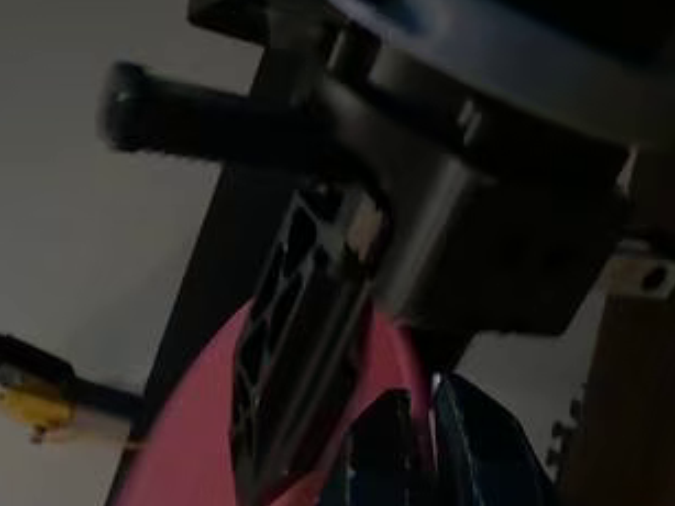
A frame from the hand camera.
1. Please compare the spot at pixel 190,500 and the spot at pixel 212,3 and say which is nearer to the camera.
spot at pixel 212,3
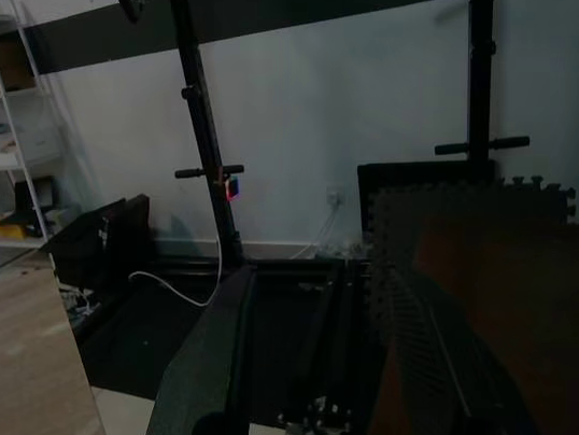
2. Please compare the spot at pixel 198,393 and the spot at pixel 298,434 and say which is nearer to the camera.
spot at pixel 198,393
